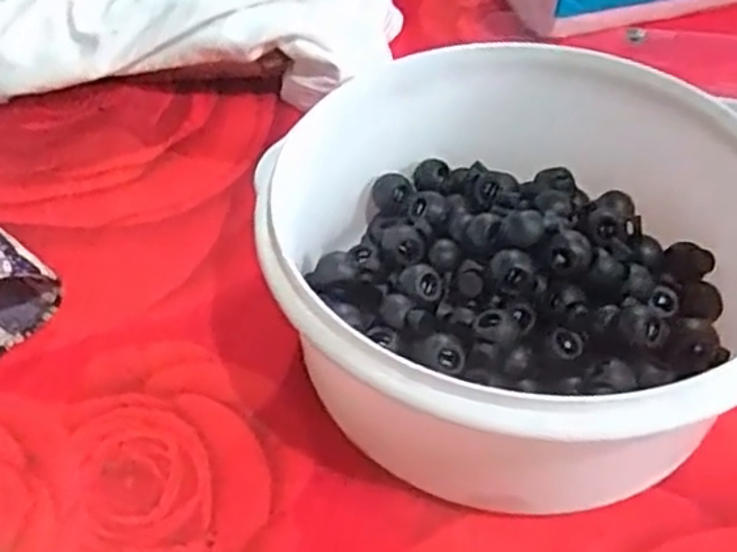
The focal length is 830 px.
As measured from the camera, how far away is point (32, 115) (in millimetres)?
396

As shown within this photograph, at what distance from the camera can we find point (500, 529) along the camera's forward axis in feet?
0.855

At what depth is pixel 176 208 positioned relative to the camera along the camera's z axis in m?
0.361

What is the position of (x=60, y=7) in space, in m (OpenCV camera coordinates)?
(-0.153, -0.133, 0.399)

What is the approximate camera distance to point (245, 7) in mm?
393

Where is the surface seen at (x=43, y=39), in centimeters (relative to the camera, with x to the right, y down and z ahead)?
(-15.7, -11.4, 38.9)

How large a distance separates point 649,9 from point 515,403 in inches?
12.35

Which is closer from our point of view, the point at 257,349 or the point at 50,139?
the point at 257,349

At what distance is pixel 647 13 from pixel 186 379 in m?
0.313

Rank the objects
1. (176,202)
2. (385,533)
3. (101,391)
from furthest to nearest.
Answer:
1. (176,202)
2. (101,391)
3. (385,533)

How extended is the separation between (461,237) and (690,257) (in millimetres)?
81

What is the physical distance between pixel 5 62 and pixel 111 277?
0.131 metres

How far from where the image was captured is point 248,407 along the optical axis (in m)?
0.290

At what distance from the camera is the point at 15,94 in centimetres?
39.0

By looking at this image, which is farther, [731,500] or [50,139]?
[50,139]

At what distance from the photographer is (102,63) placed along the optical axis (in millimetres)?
387

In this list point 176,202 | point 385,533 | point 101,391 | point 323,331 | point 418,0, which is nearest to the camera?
point 323,331

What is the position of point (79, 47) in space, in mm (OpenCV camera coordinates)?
(-139, -110, 388)

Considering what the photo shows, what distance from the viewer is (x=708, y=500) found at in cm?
26.2

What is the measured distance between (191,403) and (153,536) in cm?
4.8

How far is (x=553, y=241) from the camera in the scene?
0.282 m

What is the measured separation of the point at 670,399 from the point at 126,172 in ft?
0.863

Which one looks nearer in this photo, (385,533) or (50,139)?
(385,533)
